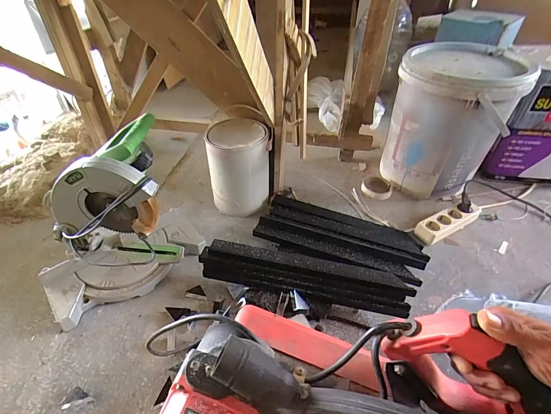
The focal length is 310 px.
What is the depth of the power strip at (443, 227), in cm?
85.2
